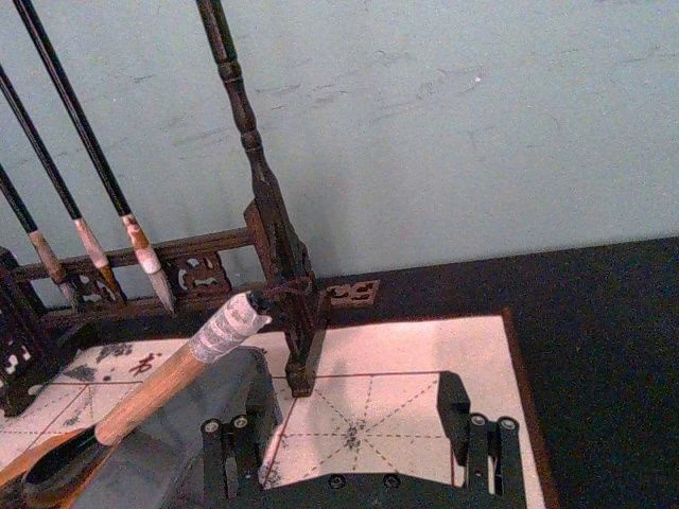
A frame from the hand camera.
I want to know how far pixel 168,343 is from the camera. (in inches) Digits only.
Answer: 15.0
Camera-to-pixel 142,334 range in inches? Digits only.
Answer: 16.0
Can you estimate how far pixel 344,458 is from pixel 168,343 in inches? Digits only.
Answer: 8.7
Quick one: how much further out is pixel 176,146 than pixel 344,458 in inches? Digits only.
Answer: 6.4
Of pixel 624,395 and pixel 328,318, which one is farther from the camera?
Answer: pixel 328,318
Can you tell how far pixel 208,409 is from the camera in inches? Digits only.
Answer: 8.0
How long would a straight line from pixel 624,395 to pixel 328,318 be in inches? Digits only.
Answer: 8.3
